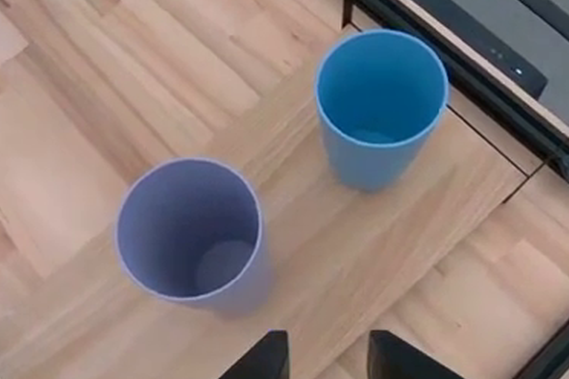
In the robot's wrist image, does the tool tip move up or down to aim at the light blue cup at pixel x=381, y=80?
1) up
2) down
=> 1) up
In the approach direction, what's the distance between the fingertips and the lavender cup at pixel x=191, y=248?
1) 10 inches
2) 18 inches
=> 1) 10 inches
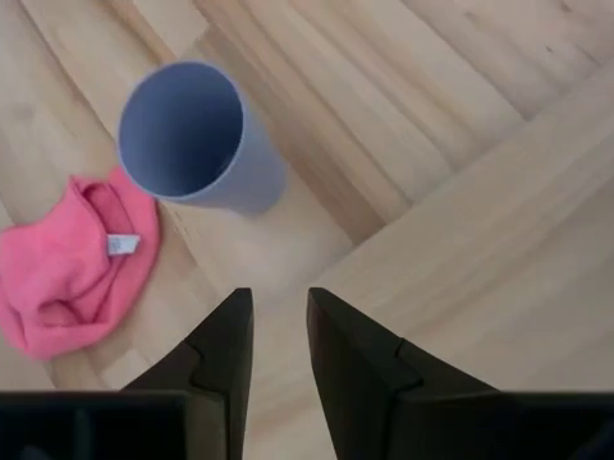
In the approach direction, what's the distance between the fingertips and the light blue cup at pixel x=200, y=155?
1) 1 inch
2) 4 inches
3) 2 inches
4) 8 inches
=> 4) 8 inches
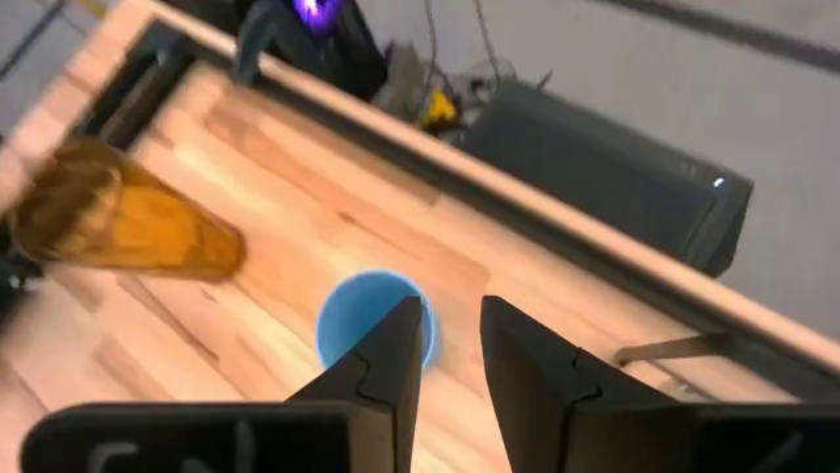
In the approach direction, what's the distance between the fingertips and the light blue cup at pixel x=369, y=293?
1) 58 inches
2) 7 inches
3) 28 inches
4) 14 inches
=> 2) 7 inches
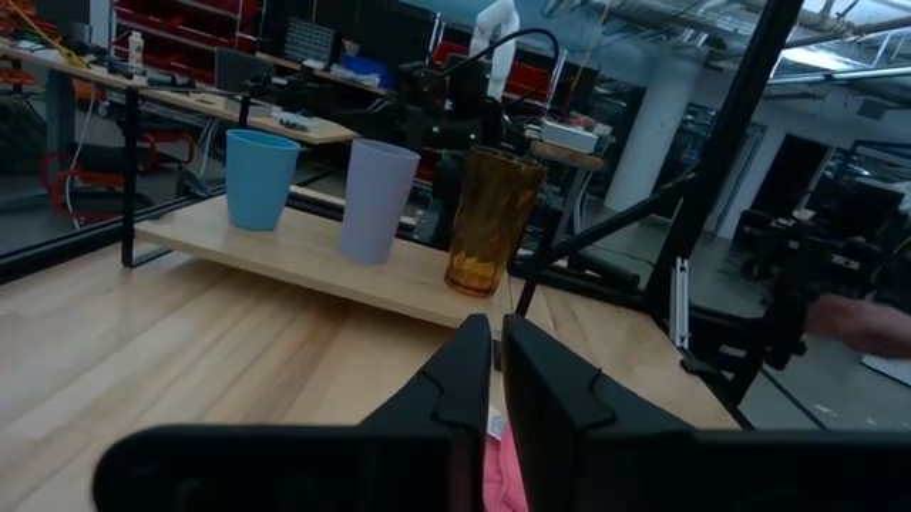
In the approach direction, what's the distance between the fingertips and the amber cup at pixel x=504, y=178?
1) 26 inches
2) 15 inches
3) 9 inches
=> 2) 15 inches
